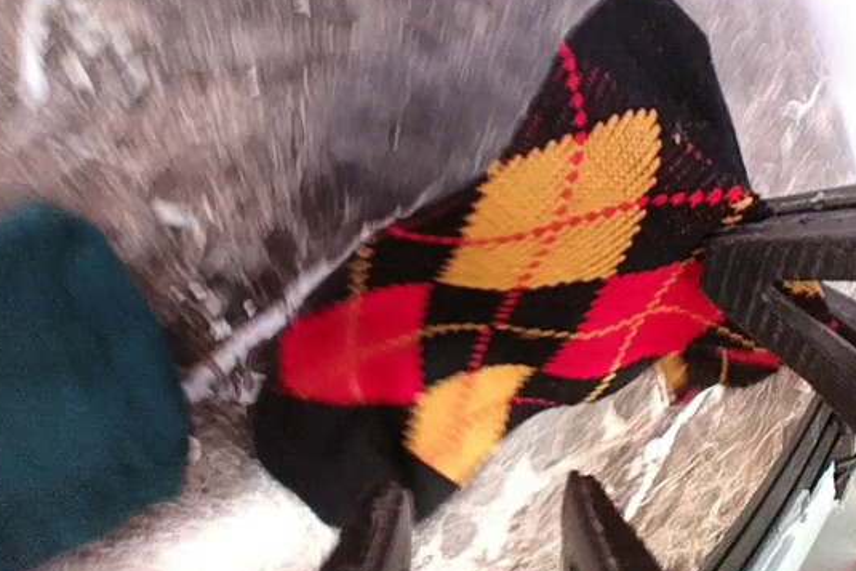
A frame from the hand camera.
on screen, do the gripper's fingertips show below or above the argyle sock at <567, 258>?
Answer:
below
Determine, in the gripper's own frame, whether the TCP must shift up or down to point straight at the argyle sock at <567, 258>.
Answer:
up
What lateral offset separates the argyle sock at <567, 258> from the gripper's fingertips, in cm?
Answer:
right: 1.7 cm
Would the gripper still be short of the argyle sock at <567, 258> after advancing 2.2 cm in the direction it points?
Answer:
yes
